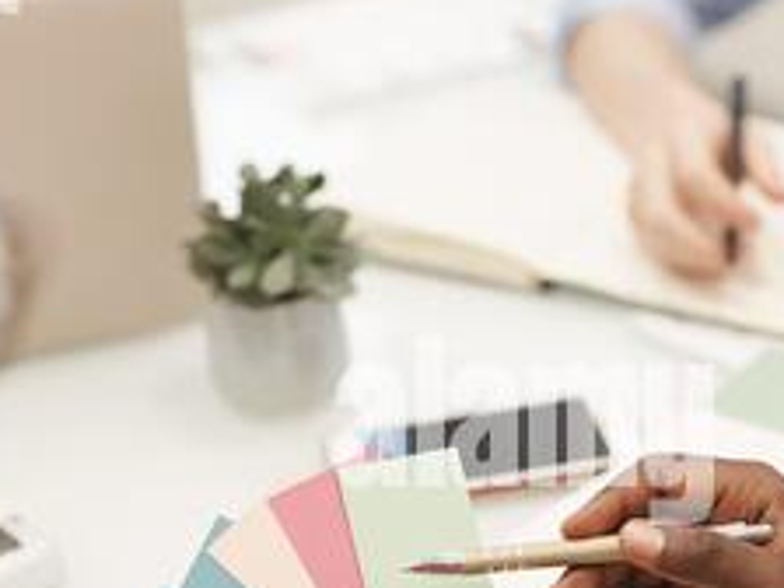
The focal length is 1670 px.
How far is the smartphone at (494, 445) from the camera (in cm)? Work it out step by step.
Opposite edges: (353, 459), (599, 420)
Real size across the view ≈ 15.8 cm
Apparent size = sqrt((599 - 353)^2 + (459 - 420)^2) = 249 px
Depth = focal length * real size / apparent size = 1670 * 15.8 / 249 = 106.0 cm
